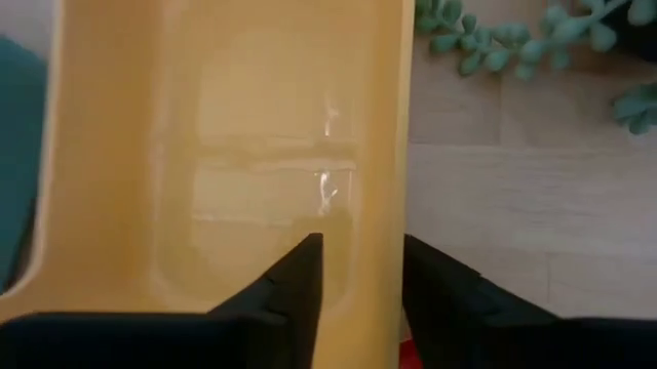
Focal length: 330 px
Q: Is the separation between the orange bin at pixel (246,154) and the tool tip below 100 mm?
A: yes
